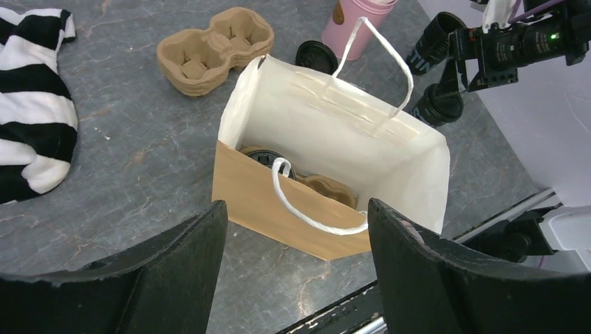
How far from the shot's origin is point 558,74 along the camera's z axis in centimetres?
67.8

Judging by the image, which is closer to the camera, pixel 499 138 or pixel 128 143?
pixel 128 143

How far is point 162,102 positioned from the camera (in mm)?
530

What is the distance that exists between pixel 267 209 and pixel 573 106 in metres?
0.746

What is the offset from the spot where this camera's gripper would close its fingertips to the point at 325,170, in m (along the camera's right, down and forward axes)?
(0.041, -0.015, 0.314)

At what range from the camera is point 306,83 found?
0.321 m

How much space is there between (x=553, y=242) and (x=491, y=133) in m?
0.369

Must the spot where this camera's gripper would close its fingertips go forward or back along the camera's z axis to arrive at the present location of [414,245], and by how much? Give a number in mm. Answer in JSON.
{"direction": "back", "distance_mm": 60}

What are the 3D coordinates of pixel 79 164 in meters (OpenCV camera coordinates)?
(-0.336, -0.005, 0.454)

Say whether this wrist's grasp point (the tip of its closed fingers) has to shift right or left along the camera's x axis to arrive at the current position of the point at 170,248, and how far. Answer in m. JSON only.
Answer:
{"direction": "left", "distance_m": 0.035}

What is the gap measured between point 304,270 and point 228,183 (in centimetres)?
24.3

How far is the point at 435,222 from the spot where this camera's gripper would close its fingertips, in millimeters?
198

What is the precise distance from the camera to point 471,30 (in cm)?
48.1

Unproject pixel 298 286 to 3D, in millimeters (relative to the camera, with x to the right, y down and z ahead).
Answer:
(-3, 191, 485)

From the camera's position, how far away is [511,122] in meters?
0.784

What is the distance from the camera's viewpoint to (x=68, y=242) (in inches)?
16.28

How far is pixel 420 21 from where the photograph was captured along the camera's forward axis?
85.8cm

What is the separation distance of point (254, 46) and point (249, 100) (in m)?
0.263

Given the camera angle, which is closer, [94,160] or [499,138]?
[94,160]

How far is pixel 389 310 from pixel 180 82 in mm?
469

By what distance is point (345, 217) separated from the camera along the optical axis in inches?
10.67

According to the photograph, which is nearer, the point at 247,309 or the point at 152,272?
the point at 152,272

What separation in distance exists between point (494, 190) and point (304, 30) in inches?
22.72

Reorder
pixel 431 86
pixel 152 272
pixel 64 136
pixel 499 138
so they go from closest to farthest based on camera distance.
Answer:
pixel 152 272 → pixel 64 136 → pixel 431 86 → pixel 499 138

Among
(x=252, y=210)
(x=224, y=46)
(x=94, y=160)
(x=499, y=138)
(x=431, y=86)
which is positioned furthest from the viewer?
(x=499, y=138)

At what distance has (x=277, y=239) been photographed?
48.8cm

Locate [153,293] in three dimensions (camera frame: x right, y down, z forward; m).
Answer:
(-0.036, 0.031, 0.074)
